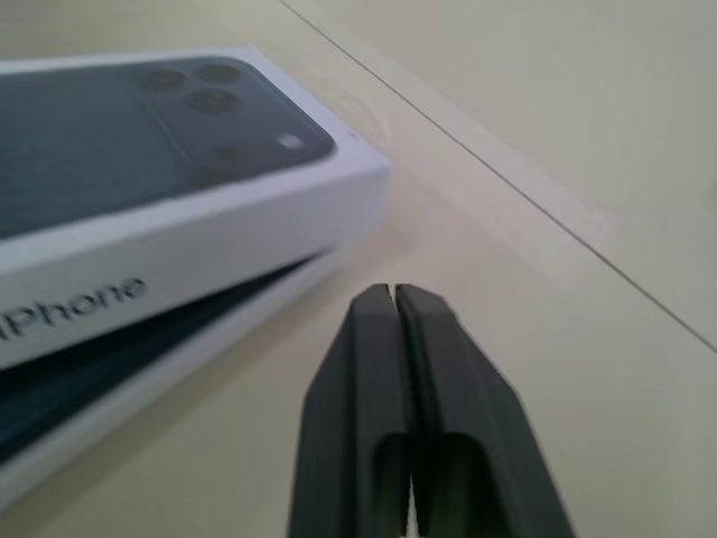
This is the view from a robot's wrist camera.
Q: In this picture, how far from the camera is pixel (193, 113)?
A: 13.4cm.
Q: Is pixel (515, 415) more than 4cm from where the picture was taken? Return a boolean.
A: True
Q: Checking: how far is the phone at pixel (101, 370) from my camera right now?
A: 10.6cm.
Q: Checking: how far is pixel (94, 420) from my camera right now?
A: 10.8cm.
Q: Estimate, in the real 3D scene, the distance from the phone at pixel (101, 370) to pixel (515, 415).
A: 9.5cm.
